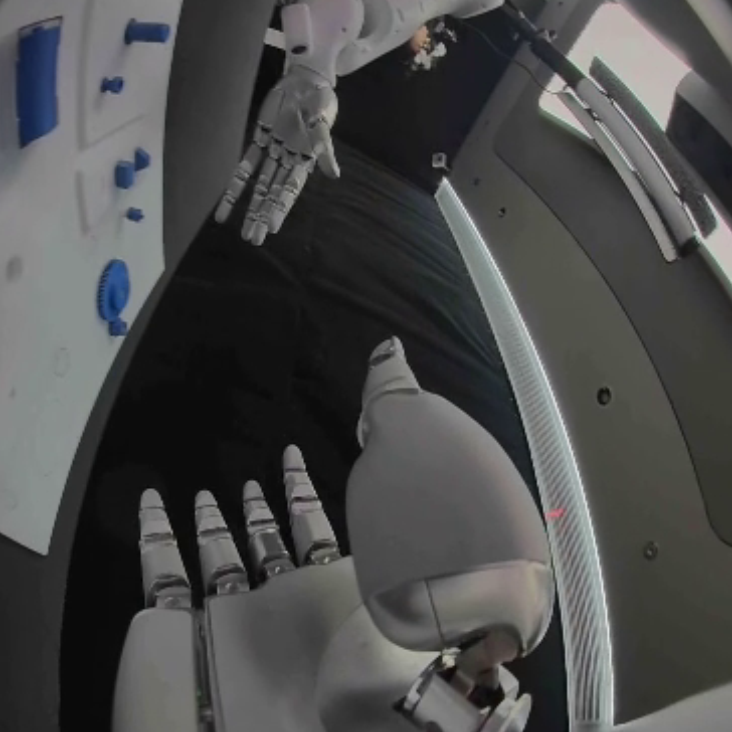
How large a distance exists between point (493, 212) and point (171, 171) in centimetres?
228.2

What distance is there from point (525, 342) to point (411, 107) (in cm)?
201.4

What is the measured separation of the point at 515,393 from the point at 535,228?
97.3 cm

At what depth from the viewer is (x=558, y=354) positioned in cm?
134.4

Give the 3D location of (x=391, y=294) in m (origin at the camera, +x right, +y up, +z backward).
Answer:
(0.131, 0.296, -1.380)

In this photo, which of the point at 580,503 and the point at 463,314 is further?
the point at 463,314

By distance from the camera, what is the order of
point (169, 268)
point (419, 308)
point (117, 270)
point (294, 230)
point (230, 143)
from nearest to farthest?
point (117, 270) < point (169, 268) < point (230, 143) < point (294, 230) < point (419, 308)

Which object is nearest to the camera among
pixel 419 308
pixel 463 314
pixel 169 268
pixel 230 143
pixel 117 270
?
pixel 117 270

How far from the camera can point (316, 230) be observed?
1345 millimetres

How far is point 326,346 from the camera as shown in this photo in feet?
3.190

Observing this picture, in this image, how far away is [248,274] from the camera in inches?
37.21

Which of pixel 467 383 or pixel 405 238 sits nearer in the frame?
pixel 467 383

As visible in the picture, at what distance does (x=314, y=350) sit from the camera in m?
0.934

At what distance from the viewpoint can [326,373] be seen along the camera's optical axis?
2.978 ft

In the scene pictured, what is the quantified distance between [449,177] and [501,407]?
7.420ft

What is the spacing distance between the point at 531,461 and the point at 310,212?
1643mm

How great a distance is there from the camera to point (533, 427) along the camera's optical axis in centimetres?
132.4

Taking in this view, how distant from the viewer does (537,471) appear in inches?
47.95

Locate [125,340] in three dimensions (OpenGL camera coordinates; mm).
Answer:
(-363, 42, -309)

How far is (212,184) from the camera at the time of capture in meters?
0.538

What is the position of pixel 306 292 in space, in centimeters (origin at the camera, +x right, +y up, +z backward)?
(-23.7, 24.2, -106.6)

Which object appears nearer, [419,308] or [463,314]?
[419,308]

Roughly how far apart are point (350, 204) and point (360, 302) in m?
0.804
